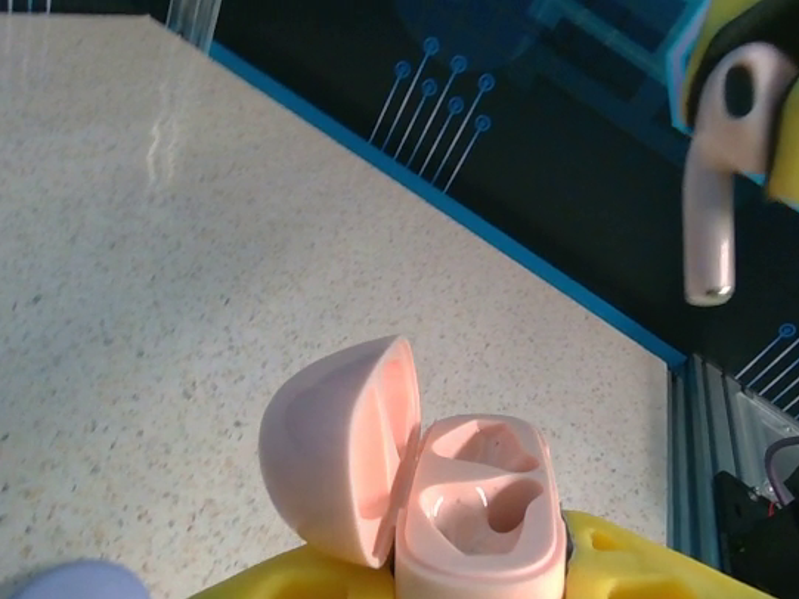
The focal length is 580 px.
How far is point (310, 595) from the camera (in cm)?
6.8
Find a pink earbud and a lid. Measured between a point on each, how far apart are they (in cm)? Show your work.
Pink earbud: at (719, 170), depth ≈ 7.4 cm
Lid: at (337, 446), depth ≈ 6.1 cm
Gap in the image plane ≈ 5.7 cm
Depth gap = 7.4 − 6.1 = 1.3 cm
Distance = √(gap in the image plane² + depth gap²) = √(5.7² + 1.3²) = 5.8 cm
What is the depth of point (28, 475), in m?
0.25
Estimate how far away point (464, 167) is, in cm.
68.9
